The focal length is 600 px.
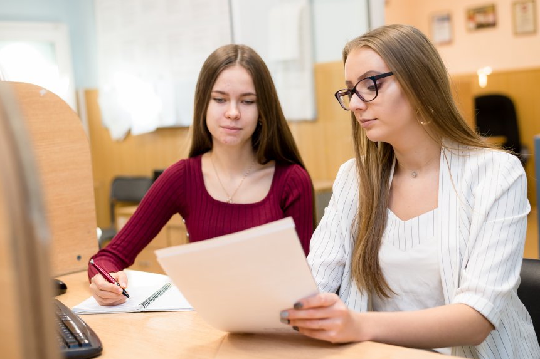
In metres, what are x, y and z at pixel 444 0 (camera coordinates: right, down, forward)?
(2.21, -2.26, 7.54)

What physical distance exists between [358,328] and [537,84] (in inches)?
250

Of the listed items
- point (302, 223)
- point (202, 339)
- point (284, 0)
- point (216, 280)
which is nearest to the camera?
point (216, 280)

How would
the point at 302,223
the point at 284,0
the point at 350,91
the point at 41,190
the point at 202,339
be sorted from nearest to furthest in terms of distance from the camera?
the point at 41,190, the point at 202,339, the point at 350,91, the point at 302,223, the point at 284,0

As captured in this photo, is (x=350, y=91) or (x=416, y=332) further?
(x=350, y=91)

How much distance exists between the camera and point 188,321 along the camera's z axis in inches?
49.3

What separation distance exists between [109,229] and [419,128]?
11.9 feet

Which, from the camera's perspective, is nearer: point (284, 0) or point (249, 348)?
point (249, 348)

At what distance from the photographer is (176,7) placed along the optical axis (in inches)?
179

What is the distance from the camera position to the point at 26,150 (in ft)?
1.71

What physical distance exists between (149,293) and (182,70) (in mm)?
3268

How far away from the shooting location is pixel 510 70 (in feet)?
22.5

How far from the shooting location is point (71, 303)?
150 centimetres

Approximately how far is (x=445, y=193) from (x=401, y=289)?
236mm

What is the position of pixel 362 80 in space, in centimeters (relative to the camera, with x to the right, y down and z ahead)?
(20, -22, 133)

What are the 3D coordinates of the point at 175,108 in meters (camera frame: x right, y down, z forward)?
(-0.73, -0.55, 4.63)

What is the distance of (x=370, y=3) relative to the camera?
121 inches

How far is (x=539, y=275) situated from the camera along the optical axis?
53.2 inches

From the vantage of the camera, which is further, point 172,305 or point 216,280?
point 172,305

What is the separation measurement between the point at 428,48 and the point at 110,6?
434 centimetres

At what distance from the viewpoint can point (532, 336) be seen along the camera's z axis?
129 centimetres

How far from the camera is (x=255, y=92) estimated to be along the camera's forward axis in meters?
1.89

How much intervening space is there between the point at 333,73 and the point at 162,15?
200cm
